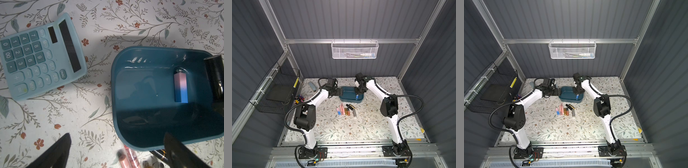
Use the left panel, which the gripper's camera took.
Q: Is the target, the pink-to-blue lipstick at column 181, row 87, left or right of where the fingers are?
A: right
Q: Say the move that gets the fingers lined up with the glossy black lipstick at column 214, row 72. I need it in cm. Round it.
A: right: 15 cm, up: 4 cm
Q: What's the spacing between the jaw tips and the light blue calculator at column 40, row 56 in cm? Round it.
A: 19 cm
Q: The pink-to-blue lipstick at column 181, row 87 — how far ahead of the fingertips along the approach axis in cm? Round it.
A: 13 cm
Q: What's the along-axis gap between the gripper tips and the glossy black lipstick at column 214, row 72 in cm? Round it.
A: 7 cm
